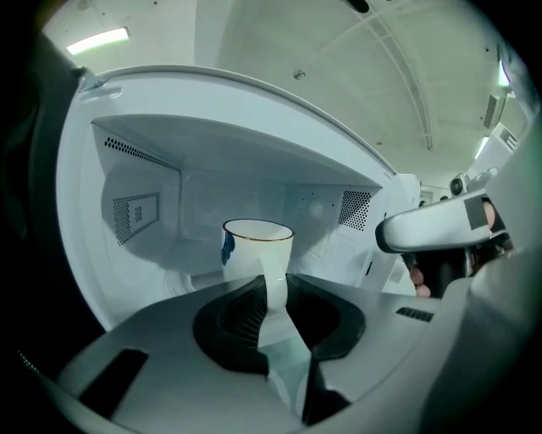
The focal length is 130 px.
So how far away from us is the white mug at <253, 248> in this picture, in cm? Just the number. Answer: 10.5
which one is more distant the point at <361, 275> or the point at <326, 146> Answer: point at <361, 275>
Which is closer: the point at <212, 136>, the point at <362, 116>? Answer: point at <212, 136>
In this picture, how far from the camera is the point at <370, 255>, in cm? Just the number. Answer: 15.2
